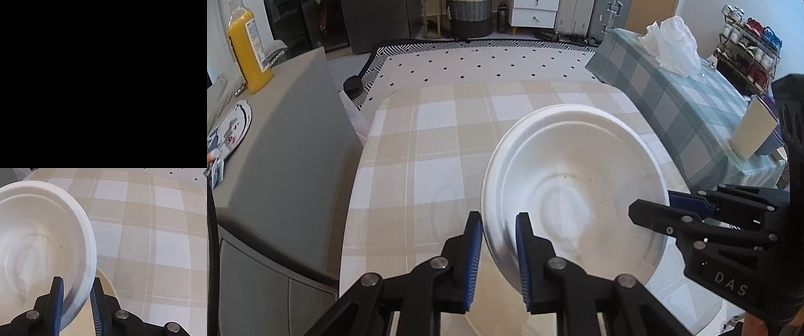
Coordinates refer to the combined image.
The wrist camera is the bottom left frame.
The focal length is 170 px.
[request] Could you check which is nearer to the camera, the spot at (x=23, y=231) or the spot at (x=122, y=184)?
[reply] the spot at (x=23, y=231)
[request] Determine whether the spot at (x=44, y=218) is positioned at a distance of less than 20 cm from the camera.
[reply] yes
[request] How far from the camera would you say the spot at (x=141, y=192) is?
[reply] about 43.9 cm
